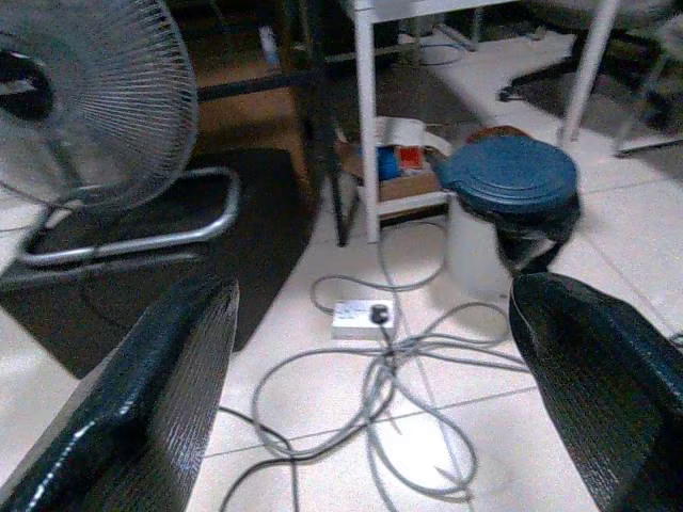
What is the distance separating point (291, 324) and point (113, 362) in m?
0.940

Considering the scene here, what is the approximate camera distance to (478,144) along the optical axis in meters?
0.892

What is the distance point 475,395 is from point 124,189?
2.445ft

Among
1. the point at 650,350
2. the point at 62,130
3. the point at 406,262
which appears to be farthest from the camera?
the point at 406,262

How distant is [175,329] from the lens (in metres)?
0.069

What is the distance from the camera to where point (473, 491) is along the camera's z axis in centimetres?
70.8

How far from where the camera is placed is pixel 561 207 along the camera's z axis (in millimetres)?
811

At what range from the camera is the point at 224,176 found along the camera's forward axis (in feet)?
2.856

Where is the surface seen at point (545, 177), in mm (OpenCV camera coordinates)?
(385, -137, 799)

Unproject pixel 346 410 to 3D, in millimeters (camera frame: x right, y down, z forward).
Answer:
(15, 304, 830)

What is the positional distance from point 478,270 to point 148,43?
710 mm

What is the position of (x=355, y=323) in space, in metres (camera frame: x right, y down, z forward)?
(0.038, 0.156, 0.939)

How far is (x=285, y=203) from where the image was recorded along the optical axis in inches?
40.45

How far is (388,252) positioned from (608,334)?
1.048 meters

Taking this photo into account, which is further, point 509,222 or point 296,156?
point 296,156

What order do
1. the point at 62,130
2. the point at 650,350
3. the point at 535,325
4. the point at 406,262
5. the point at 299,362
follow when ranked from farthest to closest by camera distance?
the point at 406,262, the point at 299,362, the point at 62,130, the point at 535,325, the point at 650,350

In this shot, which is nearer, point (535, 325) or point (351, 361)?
point (535, 325)

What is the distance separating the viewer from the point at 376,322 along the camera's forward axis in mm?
941

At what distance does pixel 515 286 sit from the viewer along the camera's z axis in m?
0.098

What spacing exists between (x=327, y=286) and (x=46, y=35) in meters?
0.703

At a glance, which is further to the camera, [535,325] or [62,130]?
[62,130]

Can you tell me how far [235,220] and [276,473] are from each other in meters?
0.461

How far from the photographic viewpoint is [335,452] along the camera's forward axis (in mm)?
777
